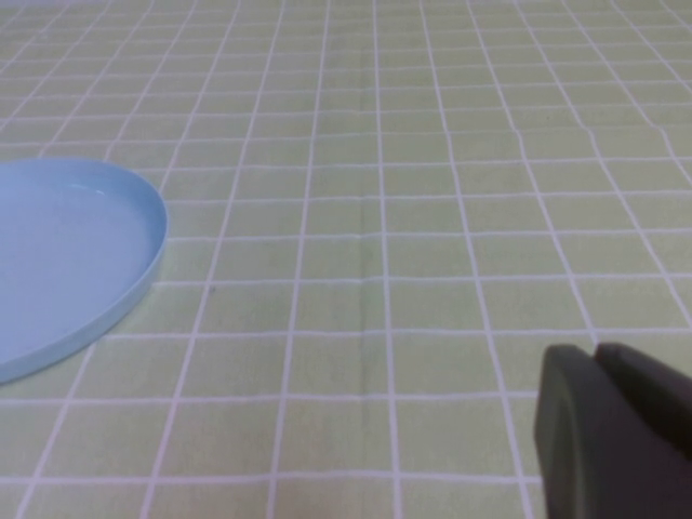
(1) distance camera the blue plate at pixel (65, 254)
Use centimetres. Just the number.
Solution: 38.8
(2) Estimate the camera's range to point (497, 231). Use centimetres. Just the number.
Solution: 39.4
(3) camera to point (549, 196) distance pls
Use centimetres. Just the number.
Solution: 42.1
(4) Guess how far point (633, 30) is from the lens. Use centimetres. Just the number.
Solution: 63.1
